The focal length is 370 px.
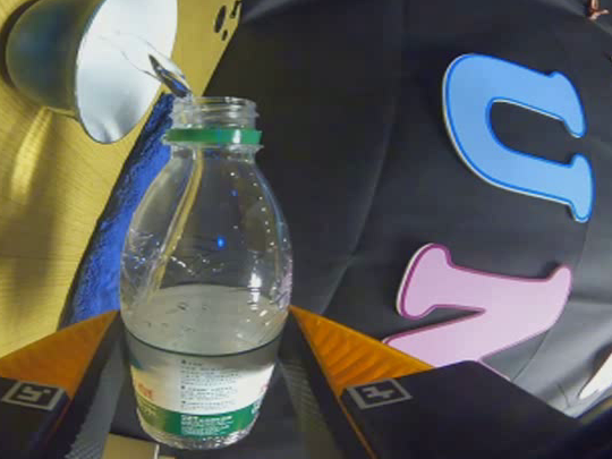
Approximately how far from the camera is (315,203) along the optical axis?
2.024ft

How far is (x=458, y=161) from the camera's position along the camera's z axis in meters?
0.609

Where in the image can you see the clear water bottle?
(205, 260)

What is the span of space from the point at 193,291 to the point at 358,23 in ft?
2.330

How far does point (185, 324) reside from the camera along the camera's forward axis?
4.25 inches

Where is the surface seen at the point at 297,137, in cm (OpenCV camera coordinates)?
(-1.0, -18.4, 64.7)

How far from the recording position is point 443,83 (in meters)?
0.633

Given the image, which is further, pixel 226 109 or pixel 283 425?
pixel 283 425

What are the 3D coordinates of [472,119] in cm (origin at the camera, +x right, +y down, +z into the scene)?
(32.9, -21.9, 63.4)

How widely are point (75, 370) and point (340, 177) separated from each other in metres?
0.590

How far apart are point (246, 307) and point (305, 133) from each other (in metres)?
0.577

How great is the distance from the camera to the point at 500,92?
2.094ft

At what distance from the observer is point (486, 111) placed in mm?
635

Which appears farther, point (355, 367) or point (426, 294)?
point (426, 294)

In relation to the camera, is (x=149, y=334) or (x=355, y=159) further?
(x=355, y=159)

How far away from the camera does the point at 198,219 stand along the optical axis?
0.108 meters

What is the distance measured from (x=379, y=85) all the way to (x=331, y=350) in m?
0.632

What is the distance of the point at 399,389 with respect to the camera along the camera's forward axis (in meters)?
0.087

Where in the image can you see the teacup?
[94,53]
